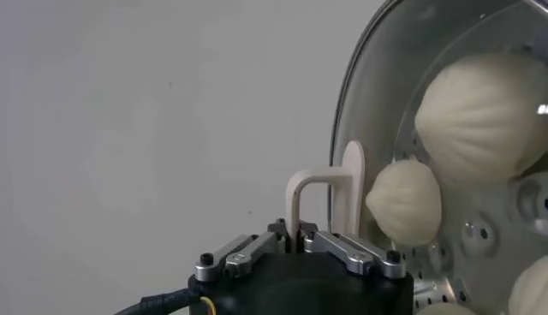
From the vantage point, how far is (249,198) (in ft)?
1.685

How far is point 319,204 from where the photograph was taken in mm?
520

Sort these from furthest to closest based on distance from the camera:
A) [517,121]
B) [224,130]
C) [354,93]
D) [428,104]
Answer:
[224,130], [354,93], [428,104], [517,121]

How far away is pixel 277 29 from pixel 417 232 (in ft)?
1.244

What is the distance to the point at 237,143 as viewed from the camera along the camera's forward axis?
0.497m

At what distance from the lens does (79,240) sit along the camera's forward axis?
51.4cm

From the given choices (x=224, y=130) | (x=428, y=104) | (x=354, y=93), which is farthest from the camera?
(x=224, y=130)

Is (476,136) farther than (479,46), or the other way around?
(479,46)

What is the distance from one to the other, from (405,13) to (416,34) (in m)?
0.027

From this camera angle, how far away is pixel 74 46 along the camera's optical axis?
0.463 m

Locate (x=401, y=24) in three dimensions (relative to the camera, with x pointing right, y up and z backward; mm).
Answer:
(88, 96, -198)

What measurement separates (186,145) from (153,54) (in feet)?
0.529

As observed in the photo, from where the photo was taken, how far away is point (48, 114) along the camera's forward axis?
480mm

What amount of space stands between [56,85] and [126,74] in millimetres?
121

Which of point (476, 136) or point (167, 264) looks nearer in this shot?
point (476, 136)

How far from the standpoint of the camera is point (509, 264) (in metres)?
0.169

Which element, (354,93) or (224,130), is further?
(224,130)

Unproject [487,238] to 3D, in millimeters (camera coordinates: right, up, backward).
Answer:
(141, -52, -185)

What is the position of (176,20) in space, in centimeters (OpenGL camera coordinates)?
(-16.4, 22.9, -45.8)

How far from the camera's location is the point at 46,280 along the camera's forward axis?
52.2 cm

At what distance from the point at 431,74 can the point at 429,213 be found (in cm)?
11.8

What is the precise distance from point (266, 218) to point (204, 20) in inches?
14.01

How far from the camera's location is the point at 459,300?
0.210 metres
